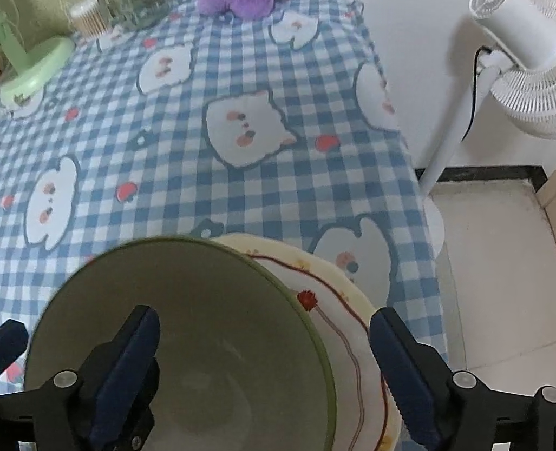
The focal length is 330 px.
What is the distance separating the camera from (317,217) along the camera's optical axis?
10.37 inches

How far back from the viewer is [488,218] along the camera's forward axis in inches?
40.08

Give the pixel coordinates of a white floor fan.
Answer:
(548, 59)

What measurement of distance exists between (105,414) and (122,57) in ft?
1.59

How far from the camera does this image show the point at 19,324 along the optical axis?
123 millimetres

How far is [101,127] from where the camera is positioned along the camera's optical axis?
13.40 inches

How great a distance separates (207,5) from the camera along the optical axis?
0.40m

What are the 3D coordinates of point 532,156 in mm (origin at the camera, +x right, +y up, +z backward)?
(929, 248, -936)

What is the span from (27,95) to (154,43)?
0.24 metres

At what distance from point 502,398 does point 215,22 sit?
1.619 feet

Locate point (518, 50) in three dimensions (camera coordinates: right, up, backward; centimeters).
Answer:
(38.0, 27.2, -36.6)

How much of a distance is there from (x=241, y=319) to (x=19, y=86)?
56.5cm

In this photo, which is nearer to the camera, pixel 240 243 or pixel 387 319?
pixel 387 319

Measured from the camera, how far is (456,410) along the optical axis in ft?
0.22

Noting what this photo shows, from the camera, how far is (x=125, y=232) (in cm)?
27.4

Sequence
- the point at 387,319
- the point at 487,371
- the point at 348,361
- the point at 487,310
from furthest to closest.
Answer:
1. the point at 487,310
2. the point at 487,371
3. the point at 348,361
4. the point at 387,319

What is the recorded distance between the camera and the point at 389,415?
150 mm

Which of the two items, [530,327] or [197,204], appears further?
[530,327]
